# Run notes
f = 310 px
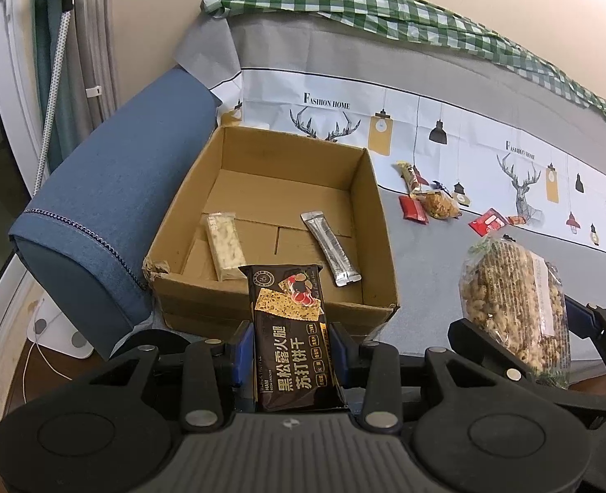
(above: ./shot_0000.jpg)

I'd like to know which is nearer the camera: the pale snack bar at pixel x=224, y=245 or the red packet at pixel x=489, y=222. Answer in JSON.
{"result": "pale snack bar"}
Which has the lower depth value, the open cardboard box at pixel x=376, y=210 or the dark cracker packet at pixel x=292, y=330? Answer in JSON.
{"result": "dark cracker packet"}
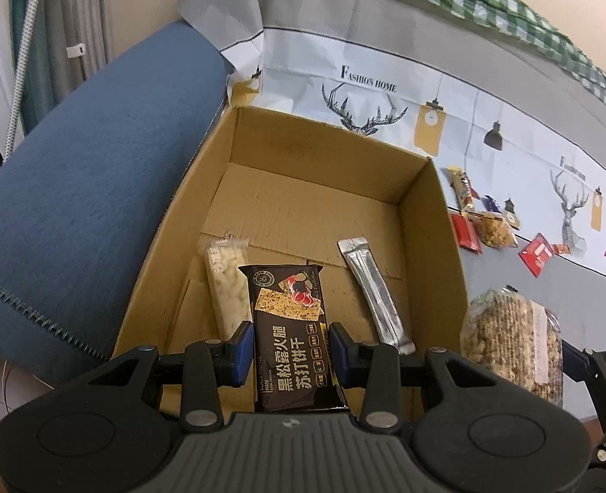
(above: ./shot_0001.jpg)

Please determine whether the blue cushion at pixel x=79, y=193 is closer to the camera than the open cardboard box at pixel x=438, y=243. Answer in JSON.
{"result": true}
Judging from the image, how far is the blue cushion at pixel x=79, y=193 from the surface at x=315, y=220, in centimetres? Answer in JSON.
{"result_cm": 28.3}
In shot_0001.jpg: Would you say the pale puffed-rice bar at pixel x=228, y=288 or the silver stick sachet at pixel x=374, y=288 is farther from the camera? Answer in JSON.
{"result": "silver stick sachet"}
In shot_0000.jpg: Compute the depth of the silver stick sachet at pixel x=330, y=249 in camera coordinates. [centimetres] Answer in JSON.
{"result_cm": 47.0}
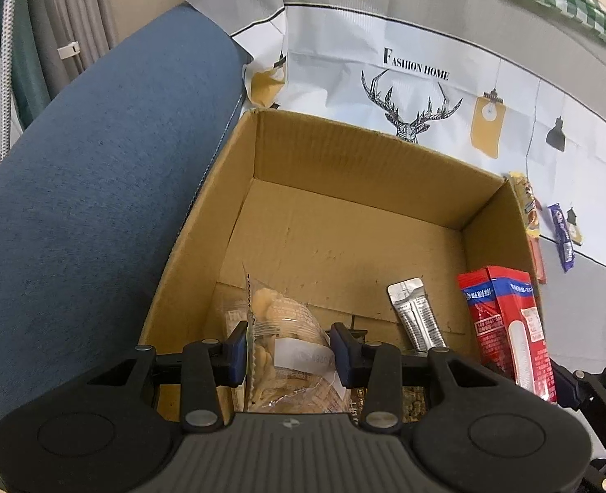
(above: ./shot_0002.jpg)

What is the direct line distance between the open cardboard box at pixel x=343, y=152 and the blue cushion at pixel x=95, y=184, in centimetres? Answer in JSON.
{"result_cm": 22.0}
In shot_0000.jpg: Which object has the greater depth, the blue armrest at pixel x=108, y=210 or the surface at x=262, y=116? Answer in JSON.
{"result": "surface at x=262, y=116"}
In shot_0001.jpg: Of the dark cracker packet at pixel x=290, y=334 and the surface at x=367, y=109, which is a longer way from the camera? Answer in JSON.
{"result": "surface at x=367, y=109"}
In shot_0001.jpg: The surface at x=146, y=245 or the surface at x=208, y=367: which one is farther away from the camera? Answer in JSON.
{"result": "surface at x=146, y=245"}
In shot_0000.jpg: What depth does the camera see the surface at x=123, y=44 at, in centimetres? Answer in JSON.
{"result_cm": 75.5}
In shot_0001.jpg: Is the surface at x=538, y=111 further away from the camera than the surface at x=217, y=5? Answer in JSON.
{"result": true}
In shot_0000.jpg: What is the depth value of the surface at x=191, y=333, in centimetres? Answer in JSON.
{"result_cm": 38.1}
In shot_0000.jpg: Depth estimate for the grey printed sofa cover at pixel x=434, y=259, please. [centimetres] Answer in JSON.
{"result_cm": 55.1}
